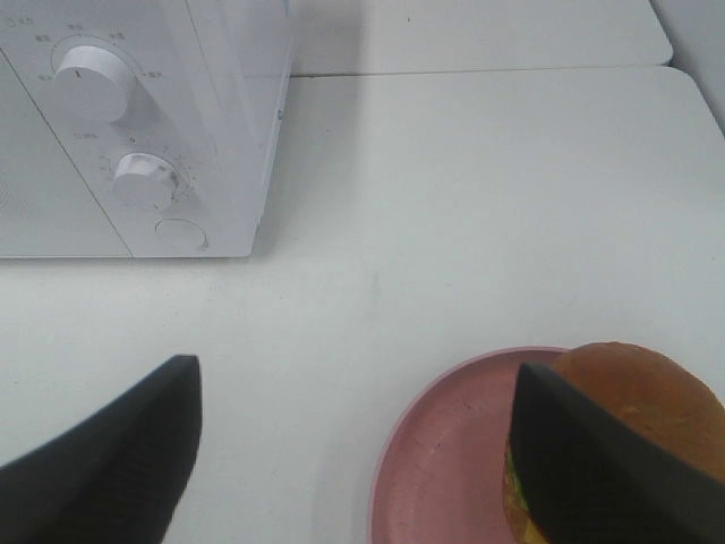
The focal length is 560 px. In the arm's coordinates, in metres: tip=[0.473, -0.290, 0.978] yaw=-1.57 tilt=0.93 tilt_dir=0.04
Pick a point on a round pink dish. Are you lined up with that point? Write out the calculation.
Round pink dish: at (438, 478)
Spot straight below the gripper: (376, 528)
Offset right in the picture ≈ 0.038 m
Offset up in the picture ≈ 0.027 m
Picture right, in the arm's axes = (cos(yaw), sin(yaw)) = (cos(-1.57), sin(-1.57)) = (0.001, -1.000)
Picture up, in the arm's axes = (-sin(yaw), cos(yaw)) = (1.000, 0.001)
Move = offset right · picture right + offset up · picture up = 0.038 · (0.001, -1.000) + 0.027 · (1.000, 0.001) = (0.027, -0.038) m
Goal = tip + move = (0.473, -0.290) + (0.027, -0.038) = (0.500, -0.328) m
Distance to move = √(0.027² + (-0.038)²) = 0.047 m
Lined up (within 0.02 m)? 0.047 ≥ 0.02, so no
